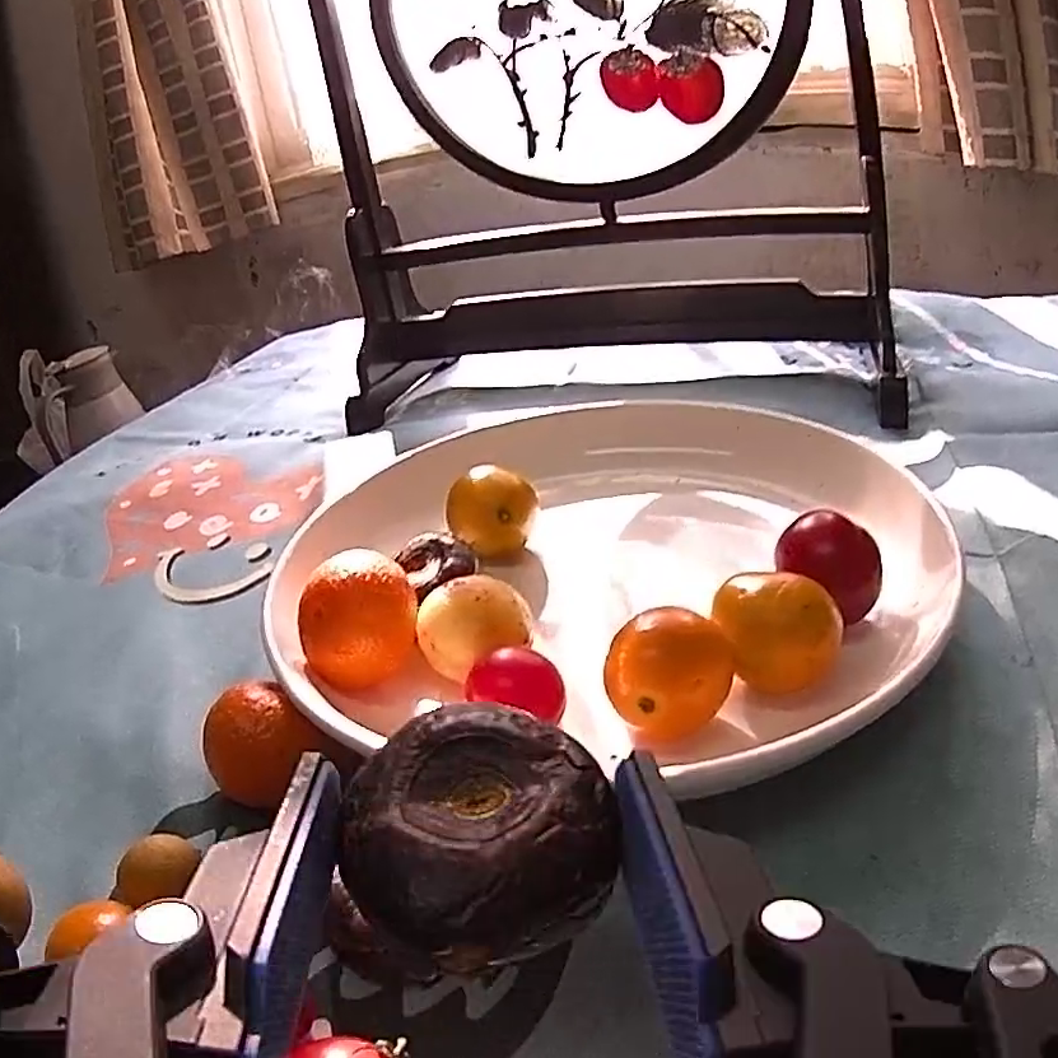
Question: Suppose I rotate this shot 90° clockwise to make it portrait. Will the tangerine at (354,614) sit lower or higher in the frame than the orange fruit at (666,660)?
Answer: higher

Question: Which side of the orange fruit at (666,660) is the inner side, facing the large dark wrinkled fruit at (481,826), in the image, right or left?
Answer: left

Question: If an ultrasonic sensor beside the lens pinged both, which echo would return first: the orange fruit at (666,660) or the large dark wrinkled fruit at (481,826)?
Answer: the large dark wrinkled fruit

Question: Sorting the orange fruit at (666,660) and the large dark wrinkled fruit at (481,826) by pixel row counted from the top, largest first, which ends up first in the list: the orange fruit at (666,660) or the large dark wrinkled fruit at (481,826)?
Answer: the large dark wrinkled fruit

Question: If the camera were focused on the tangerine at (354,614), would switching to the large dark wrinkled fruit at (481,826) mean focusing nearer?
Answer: yes

